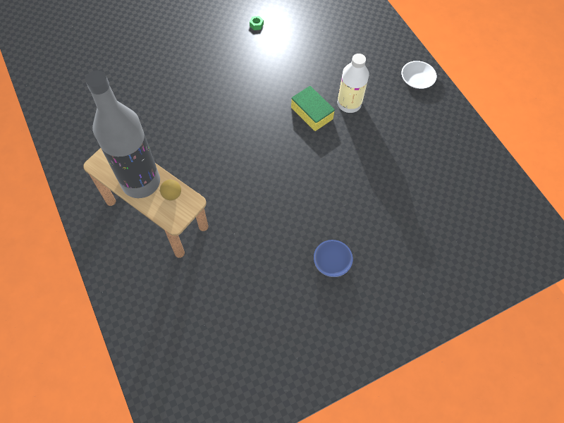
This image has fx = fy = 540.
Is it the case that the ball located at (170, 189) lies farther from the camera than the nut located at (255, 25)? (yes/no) no
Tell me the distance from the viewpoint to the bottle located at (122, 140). The range from the camera to the bottle located at (122, 140) is 85.8 cm.
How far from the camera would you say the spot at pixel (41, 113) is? From the viewpoint of this photo, the spot at pixel (41, 113) is 127.4 cm away.
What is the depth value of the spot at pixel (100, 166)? Looking through the camera, the spot at pixel (100, 166) is about 105.5 cm away.
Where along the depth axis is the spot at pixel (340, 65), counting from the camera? Judging by eye, the spot at pixel (340, 65) is 135.8 cm from the camera.
